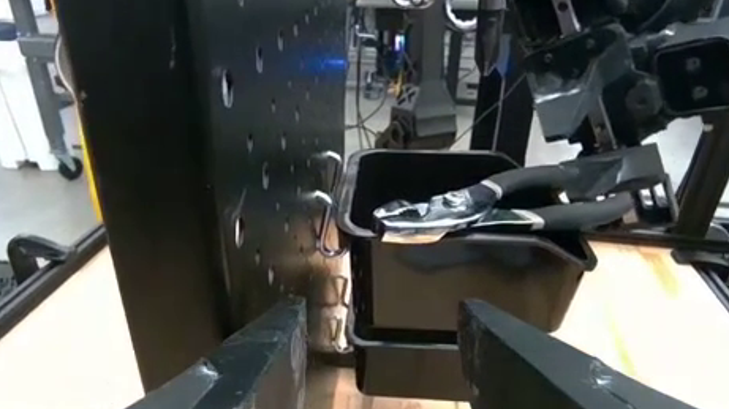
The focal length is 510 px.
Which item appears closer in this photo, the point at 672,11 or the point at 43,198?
the point at 672,11

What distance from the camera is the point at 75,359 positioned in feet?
1.46

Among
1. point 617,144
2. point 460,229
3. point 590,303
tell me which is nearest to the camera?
point 460,229

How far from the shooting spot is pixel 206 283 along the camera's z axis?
0.09 meters

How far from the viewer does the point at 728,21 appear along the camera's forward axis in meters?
0.32

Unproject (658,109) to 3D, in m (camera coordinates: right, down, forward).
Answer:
(0.184, -0.059, 0.332)

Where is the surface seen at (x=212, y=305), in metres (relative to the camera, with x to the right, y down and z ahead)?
(-0.026, 0.017, 0.086)

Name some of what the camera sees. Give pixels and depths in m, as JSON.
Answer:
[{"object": "black bin", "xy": [465, 288], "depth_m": 0.235}]

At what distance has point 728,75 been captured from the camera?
0.31 meters

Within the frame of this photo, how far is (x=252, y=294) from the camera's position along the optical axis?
0.336 ft

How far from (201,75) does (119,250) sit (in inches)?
1.27

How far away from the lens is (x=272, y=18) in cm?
11.6

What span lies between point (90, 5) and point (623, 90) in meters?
0.33

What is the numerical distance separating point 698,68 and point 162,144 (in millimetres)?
337

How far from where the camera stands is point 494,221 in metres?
0.23

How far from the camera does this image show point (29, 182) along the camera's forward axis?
8.303 feet

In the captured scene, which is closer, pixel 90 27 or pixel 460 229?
pixel 90 27

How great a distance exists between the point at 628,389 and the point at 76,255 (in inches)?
24.91
